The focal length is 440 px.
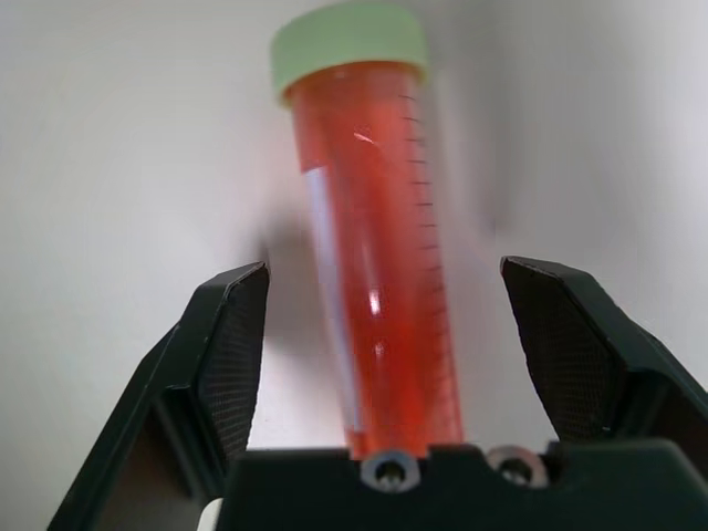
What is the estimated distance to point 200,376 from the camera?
63 mm

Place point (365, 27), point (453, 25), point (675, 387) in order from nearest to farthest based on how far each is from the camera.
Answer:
point (675, 387)
point (365, 27)
point (453, 25)

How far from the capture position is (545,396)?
0.085 meters

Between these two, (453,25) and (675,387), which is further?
(453,25)

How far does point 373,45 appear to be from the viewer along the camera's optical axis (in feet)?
0.284

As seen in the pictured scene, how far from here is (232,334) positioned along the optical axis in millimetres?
75

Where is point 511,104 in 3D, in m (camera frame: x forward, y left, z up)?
(0.110, -0.041, 0.040)

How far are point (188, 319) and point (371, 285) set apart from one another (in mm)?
37

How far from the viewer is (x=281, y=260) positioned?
113 millimetres

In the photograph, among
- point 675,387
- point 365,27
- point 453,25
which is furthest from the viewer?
point 453,25

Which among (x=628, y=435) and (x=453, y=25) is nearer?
(x=628, y=435)

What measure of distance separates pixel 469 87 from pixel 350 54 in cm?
3.6

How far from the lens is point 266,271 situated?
0.348ft

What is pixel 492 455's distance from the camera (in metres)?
0.056

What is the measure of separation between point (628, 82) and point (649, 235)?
0.040 metres

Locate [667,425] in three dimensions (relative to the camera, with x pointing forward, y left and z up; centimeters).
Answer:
(6.1, -4.4, -2.2)

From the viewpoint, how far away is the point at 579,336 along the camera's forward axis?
0.234 feet

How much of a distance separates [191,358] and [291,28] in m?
0.067

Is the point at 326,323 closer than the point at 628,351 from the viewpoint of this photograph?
No

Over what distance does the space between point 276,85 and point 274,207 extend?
0.030 metres

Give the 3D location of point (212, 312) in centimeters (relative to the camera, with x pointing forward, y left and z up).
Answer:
(7.3, 2.2, -0.8)

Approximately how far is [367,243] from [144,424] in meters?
0.051

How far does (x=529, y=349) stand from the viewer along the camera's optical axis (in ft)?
0.305
